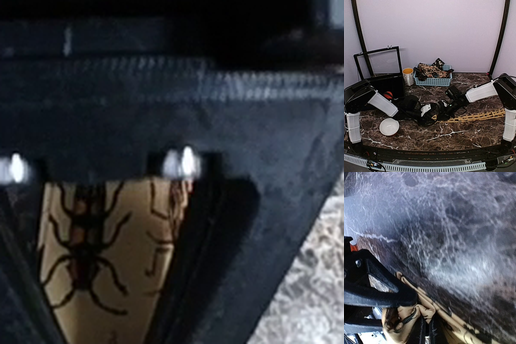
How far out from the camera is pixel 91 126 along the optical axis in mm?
68

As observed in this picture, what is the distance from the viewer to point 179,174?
0.237ft

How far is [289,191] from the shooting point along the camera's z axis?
76mm

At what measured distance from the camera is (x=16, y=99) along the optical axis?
2.57 inches

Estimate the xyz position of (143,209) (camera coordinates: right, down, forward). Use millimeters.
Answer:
(-6, 8, 133)

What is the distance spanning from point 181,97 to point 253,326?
0.037 meters

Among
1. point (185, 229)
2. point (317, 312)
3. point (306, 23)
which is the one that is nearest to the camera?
point (306, 23)

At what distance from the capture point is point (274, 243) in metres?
0.079

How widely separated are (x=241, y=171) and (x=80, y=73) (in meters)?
0.023

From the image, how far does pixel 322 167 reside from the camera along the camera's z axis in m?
0.075

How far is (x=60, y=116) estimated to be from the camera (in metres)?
0.067

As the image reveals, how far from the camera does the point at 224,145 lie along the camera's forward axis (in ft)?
0.235

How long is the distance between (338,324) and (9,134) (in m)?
0.102

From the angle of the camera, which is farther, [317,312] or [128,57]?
[317,312]

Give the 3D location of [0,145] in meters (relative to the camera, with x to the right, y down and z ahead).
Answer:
(-0.020, -0.003, 0.067)

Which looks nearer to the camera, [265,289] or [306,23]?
[306,23]

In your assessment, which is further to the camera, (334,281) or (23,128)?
(334,281)

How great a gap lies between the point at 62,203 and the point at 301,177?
0.070 meters

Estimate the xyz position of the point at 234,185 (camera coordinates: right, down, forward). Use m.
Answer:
(0.009, 0.002, 0.081)

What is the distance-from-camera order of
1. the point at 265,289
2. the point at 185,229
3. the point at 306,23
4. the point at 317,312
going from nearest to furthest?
the point at 306,23 < the point at 265,289 < the point at 185,229 < the point at 317,312

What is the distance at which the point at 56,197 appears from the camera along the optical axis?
0.133 metres
